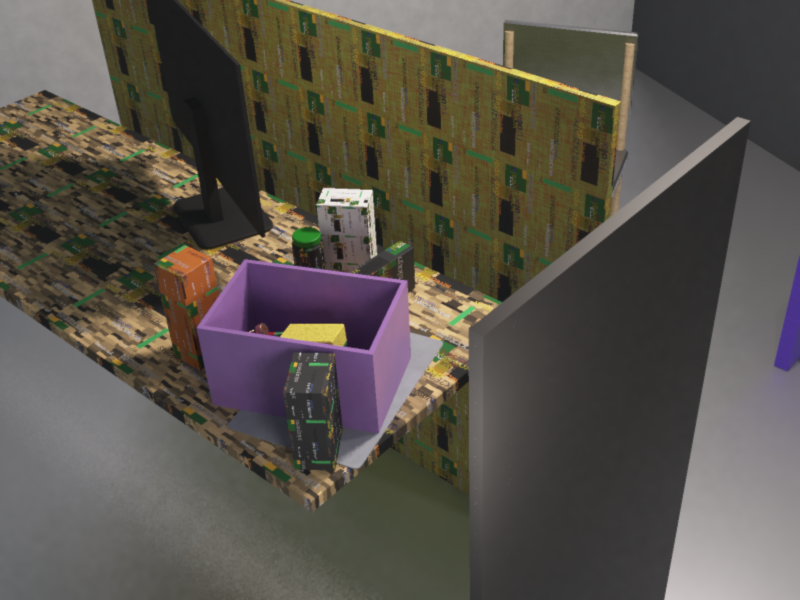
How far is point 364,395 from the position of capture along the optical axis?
1.639m

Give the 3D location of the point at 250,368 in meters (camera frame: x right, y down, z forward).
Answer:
(-0.246, 0.113, 1.676)

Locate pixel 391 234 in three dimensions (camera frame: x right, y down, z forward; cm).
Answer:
(-2.0, -15.7, 243.9)

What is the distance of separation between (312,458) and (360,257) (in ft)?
1.745

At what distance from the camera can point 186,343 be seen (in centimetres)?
181.3

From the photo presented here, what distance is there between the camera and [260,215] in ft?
6.365

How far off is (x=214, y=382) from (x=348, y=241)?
1.415 feet

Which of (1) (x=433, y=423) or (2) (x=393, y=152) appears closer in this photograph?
(2) (x=393, y=152)

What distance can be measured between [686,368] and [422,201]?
33.72 inches

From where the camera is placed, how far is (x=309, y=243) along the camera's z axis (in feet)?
6.407

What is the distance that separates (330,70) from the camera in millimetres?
2299

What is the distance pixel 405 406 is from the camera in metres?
1.735

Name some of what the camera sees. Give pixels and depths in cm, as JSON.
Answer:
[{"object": "jar", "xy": [308, 248], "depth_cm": 196.0}, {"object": "box", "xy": [313, 411], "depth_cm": 154.4}]

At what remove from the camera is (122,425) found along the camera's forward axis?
3044mm

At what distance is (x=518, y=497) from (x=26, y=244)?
1.357m

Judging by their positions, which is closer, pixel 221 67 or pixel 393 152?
pixel 221 67

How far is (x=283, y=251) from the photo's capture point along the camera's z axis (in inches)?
83.80

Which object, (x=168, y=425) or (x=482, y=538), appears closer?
(x=482, y=538)
